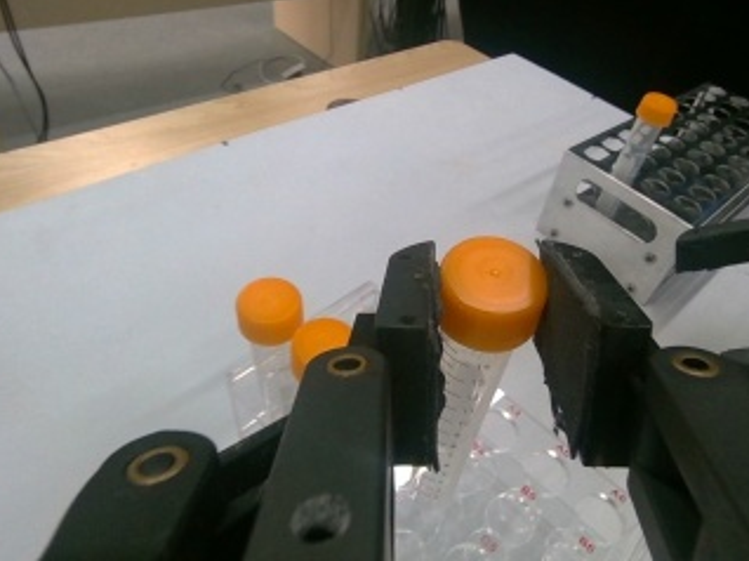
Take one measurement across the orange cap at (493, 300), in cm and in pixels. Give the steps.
True size ≈ 2.2 cm
Edges: (493, 239), (493, 350)
Size in the image = 350 − 239 = 111 px
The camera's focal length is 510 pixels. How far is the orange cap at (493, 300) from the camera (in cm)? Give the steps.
Distance from the camera = focal length × true size / size in the image = 510 × 2.2 / 111 = 10.1 cm
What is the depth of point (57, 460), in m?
0.234
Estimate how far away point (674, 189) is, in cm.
34.1
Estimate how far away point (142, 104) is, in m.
1.651
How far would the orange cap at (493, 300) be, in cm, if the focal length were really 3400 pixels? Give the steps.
Distance from the camera = focal length × true size / size in the image = 3400 × 2.2 / 111 = 67.4 cm
